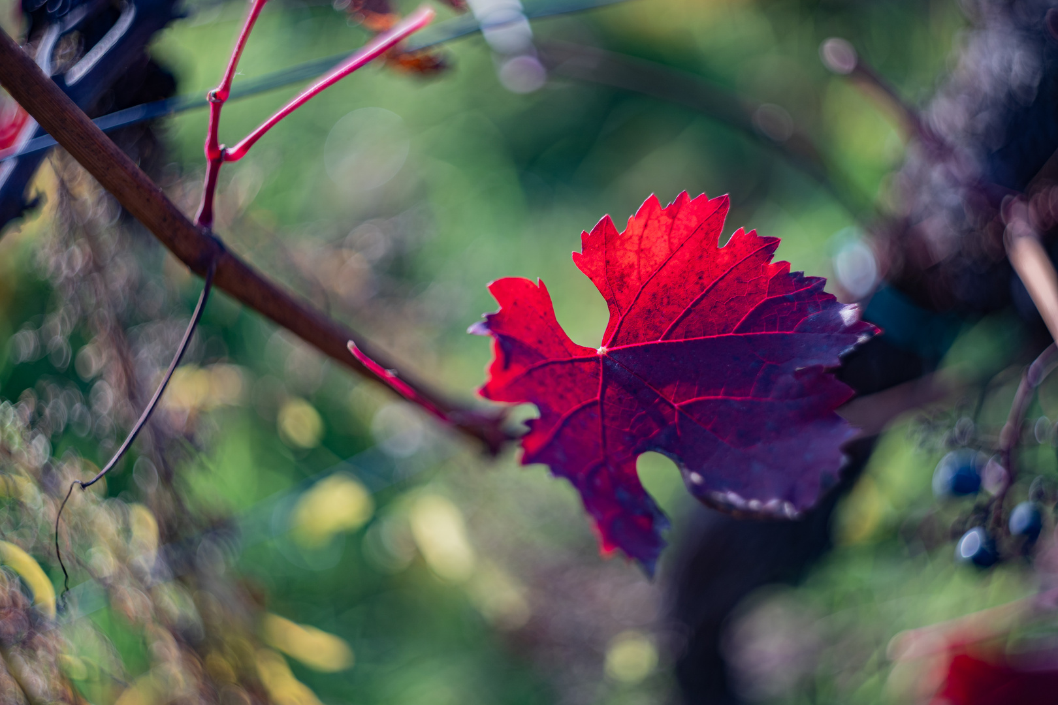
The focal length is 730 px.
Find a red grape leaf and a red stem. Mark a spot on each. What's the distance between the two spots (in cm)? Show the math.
Red grape leaf: pixel (682, 373), depth ≈ 18.4 cm
Red stem: pixel (336, 78), depth ≈ 17.5 cm
Difference in the image plane ≈ 11.1 cm
Depth difference = 18.4 − 17.5 = 0.9 cm
Total distance = √(difference in the image plane² + depth difference²) = √(11.1² + 0.9²) = 11.1 cm
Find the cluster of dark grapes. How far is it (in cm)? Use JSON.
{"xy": [981, 530], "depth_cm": 27.4}
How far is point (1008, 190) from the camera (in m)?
0.358
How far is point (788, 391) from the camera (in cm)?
18.0
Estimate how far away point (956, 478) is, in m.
0.292
